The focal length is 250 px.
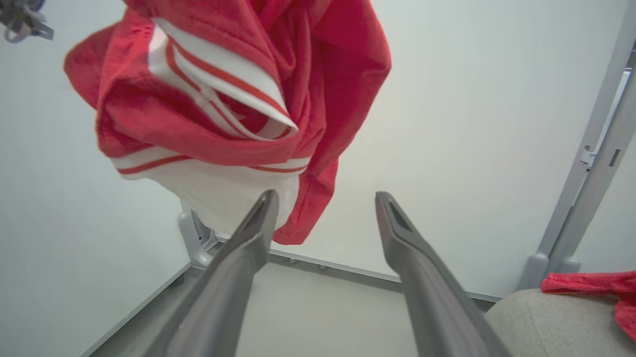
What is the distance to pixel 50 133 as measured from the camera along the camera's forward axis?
405 millimetres

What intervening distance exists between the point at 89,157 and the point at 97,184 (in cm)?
5.7

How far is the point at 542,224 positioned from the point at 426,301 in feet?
2.216

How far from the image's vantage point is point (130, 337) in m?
0.617

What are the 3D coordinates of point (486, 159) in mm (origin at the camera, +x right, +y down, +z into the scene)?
(368, -42, 525)

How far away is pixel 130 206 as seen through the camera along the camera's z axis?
1.833 ft

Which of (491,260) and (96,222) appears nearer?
(96,222)

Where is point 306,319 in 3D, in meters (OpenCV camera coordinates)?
(-0.032, 0.387, 0.669)

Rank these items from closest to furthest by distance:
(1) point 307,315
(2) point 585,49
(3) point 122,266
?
(2) point 585,49
(3) point 122,266
(1) point 307,315

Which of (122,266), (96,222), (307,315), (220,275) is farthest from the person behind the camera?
(307,315)

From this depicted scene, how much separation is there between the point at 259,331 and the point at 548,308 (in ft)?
2.000

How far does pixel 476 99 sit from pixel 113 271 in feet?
2.871

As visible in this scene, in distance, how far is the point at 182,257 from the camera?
72.3 cm

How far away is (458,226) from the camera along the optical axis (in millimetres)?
596

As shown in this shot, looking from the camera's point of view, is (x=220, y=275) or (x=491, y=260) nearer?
(x=220, y=275)

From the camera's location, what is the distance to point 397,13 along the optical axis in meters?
0.470

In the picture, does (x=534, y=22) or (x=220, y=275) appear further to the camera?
(x=534, y=22)

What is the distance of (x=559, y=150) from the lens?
0.476m

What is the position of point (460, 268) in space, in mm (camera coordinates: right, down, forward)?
(373, 234, 632)

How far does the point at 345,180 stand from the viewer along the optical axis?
2.115 ft

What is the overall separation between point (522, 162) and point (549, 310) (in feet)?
1.024

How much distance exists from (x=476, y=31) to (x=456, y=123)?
0.573 feet

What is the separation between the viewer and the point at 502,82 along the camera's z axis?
18.29 inches
